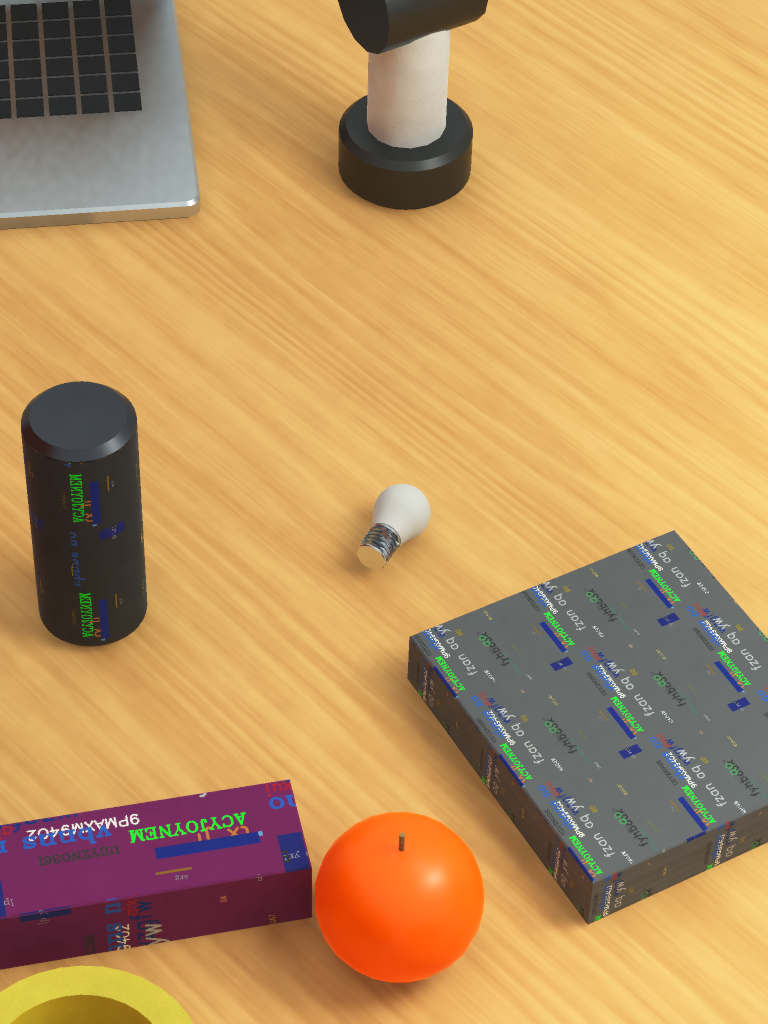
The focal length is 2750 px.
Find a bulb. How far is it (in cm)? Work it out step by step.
Pixel: (393, 524)
Edges: (356, 553), (422, 493)
Size in the image = sqrt((422 - 356)^2 + (553 - 493)^2) = 89 px
Actual size: about 4.7 cm
Depth = focal length * actual size / size in the image = 2750 * 4.7 / 89 = 145.2 cm
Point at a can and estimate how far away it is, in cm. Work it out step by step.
Pixel: (85, 512)
Edges: (30, 517), (141, 509)
Size in the image = sqrt((141 - 30)^2 + (517 - 509)^2) = 111 px
Actual size: about 5.2 cm
Depth = focal length * actual size / size in the image = 2750 * 5.2 / 111 = 128.8 cm
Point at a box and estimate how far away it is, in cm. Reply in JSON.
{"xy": [612, 720], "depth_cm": 127.3}
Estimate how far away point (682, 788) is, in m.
1.246
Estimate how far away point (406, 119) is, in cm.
154.4
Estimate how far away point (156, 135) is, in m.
1.598
